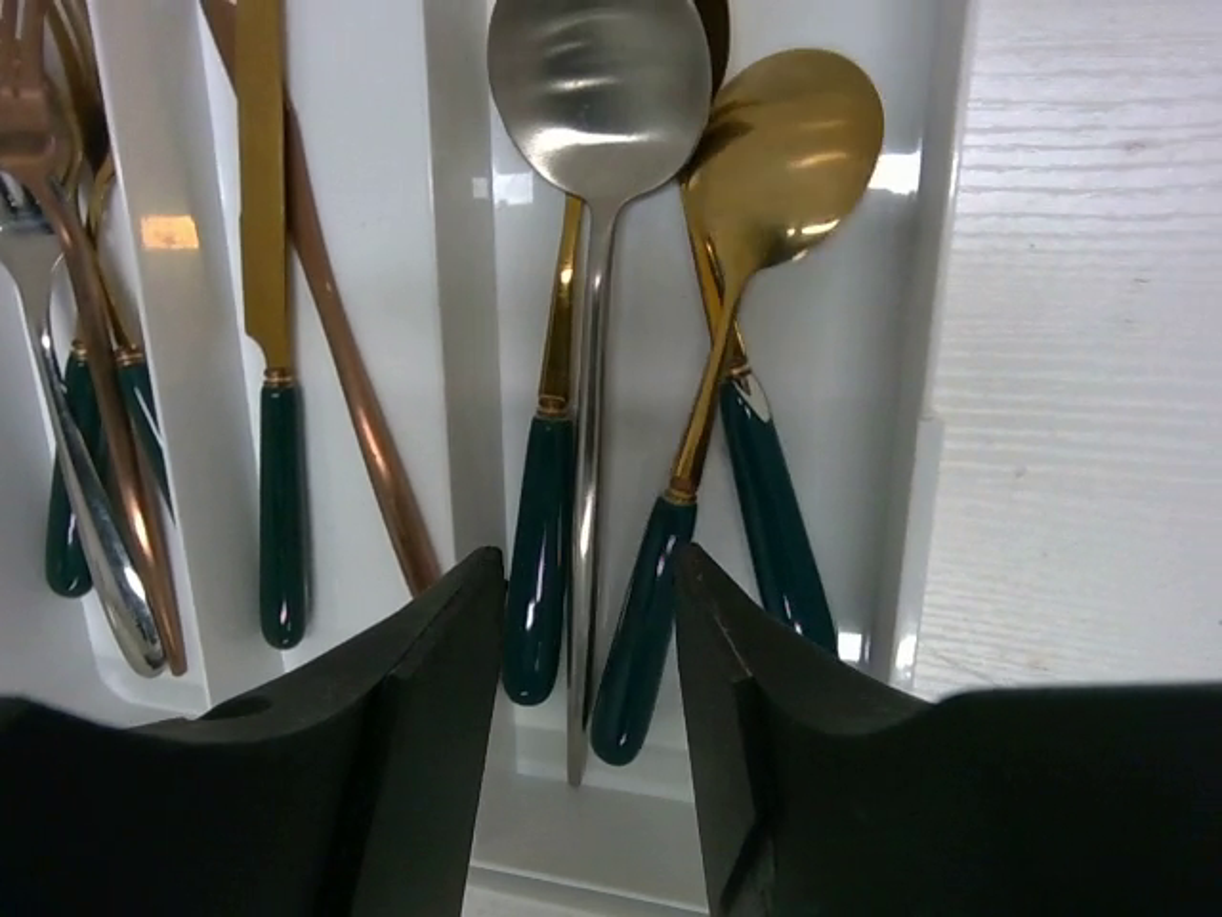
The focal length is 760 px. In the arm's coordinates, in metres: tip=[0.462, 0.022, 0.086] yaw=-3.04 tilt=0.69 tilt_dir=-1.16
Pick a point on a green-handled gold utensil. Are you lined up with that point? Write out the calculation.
Green-handled gold utensil: pixel (787, 153)
Where the gripper would land if lowered vertically: (640, 498)
Gap right in the picture ≈ 0.034 m
Gap up in the picture ≈ 0.080 m
Picture right, in the arm's axes = (cos(yaw), sin(yaw)) = (cos(-3.04), sin(-3.04)) = (-0.995, -0.101)
Picture up, in the arm's axes = (-sin(yaw), cos(yaw)) = (0.101, -0.995)
Move = gap right × picture right + gap up × picture up = 0.034 × (-0.995, -0.101) + 0.080 × (0.101, -0.995) = (-0.026, -0.083) m
New position = tip + move = (0.462, 0.022) + (-0.026, -0.083) = (0.436, -0.061) m
Distance to move = √((-0.026)² + (-0.083)²) = 0.087 m
Lined up (within 0.02 m)? 0.087 ≥ 0.02, so no
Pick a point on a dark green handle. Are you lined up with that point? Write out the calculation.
Dark green handle: pixel (631, 682)
Where the gripper would land if lowered vertically: (640, 498)
Gap right in the picture ≈ -0.002 m
Gap up in the picture ≈ -0.050 m
Picture right, in the arm's axes = (cos(yaw), sin(yaw)) = (cos(-3.04), sin(-3.04)) = (-0.995, -0.101)
Picture up, in the arm's axes = (-sin(yaw), cos(yaw)) = (0.101, -0.995)
Move = gap right × picture right + gap up × picture up = -0.002 × (-0.995, -0.101) + (-0.050) × (0.101, -0.995) = (-0.003, 0.050) m
New position = tip + move = (0.462, 0.022) + (-0.003, 0.050) = (0.459, 0.072) m
Distance to move = √((-0.003)² + 0.050²) = 0.050 m
Lined up (within 0.02 m)? 0.050 ≥ 0.02, so no
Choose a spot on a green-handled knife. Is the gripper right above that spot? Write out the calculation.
Green-handled knife: pixel (270, 195)
Where the gripper would land if lowered vertically: (640, 498)
Gap right in the picture ≈ -0.096 m
Gap up in the picture ≈ 0.077 m
Picture right, in the arm's axes = (cos(yaw), sin(yaw)) = (cos(-3.04), sin(-3.04)) = (-0.995, -0.101)
Picture up, in the arm's axes = (-sin(yaw), cos(yaw)) = (0.101, -0.995)
Move = gap right × picture right + gap up × picture up = -0.096 × (-0.995, -0.101) + 0.077 × (0.101, -0.995) = (0.103, -0.067) m
New position = tip + move = (0.462, 0.022) + (0.103, -0.067) = (0.565, -0.045) m
Distance to move = √(0.103² + (-0.067)²) = 0.123 m
Lined up (within 0.02 m)? 0.123 ≥ 0.02, so no
